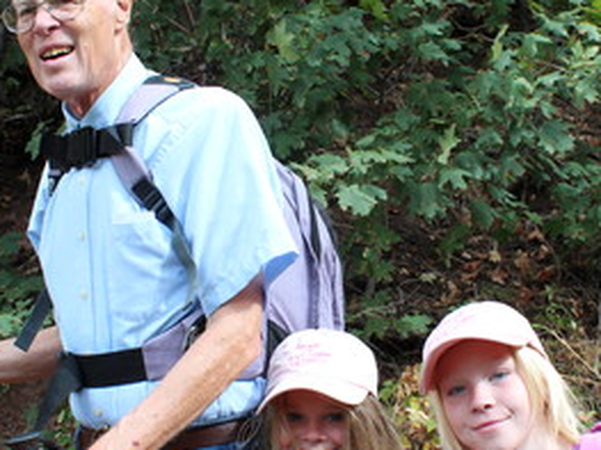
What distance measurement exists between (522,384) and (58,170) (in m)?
1.11

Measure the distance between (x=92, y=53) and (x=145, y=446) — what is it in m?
0.83

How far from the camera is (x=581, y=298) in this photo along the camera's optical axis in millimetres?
5741

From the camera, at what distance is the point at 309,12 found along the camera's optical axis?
421cm

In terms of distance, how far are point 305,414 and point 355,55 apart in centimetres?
243

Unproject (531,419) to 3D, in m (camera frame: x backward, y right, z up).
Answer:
(-2.35, 0.50, -0.42)

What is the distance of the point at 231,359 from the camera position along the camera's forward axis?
210 cm

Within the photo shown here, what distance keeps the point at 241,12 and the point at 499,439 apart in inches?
104

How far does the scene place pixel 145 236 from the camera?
2195 mm

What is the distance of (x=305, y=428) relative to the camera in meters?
2.33

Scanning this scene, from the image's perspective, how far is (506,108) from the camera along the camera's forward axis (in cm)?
428

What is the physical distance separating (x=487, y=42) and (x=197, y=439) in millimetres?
2990

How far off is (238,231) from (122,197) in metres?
0.28

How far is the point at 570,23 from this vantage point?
4319mm

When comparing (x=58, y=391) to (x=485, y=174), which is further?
(x=485, y=174)

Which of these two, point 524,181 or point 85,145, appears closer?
point 85,145

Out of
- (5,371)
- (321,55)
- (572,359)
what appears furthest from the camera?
(572,359)

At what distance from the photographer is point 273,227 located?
213cm

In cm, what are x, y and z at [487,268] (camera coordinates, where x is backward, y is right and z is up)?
(-586, 101, -23)

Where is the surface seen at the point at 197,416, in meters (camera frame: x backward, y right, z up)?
(-2.10, -0.20, -0.37)

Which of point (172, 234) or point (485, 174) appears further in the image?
point (485, 174)

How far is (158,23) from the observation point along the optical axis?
477 cm

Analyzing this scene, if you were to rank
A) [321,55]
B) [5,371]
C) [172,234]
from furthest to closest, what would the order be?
[321,55]
[5,371]
[172,234]
